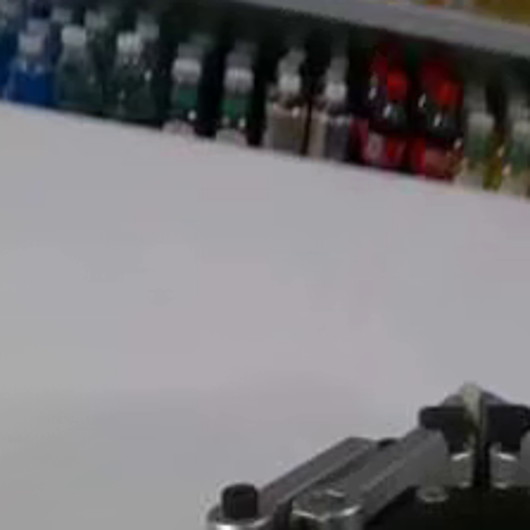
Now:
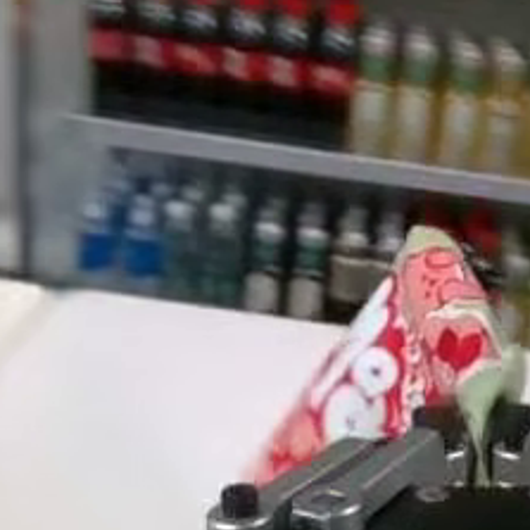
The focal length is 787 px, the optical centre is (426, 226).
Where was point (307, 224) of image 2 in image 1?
[235, 64]
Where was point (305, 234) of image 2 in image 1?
[232, 75]
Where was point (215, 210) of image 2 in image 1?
[122, 41]
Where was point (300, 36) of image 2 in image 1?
out of view
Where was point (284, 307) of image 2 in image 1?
hidden
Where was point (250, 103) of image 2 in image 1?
out of view
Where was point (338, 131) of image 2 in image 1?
out of view
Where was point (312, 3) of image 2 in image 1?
out of view
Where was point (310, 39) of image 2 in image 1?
out of view
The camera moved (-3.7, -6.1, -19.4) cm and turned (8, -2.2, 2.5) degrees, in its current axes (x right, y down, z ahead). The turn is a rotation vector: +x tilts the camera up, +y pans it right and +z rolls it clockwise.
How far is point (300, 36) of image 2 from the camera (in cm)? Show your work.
Same point in image 1: out of view, so can't triangulate
Depth by eye ≈ 126.2 cm
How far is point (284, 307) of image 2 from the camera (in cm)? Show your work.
Same point in image 1: hidden, so can't triangulate
Depth by eye ≈ 140.2 cm
